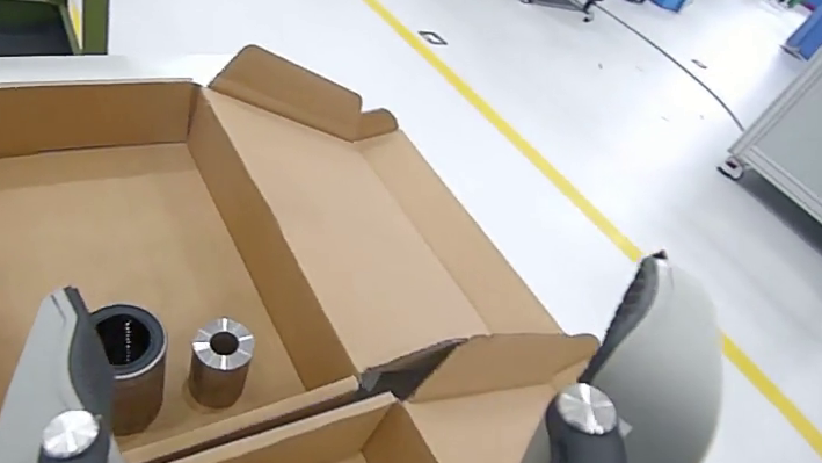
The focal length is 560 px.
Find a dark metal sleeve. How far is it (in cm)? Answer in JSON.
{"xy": [131, 371], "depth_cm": 30.8}
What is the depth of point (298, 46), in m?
2.010
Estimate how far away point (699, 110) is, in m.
3.148
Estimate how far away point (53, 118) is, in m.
0.463
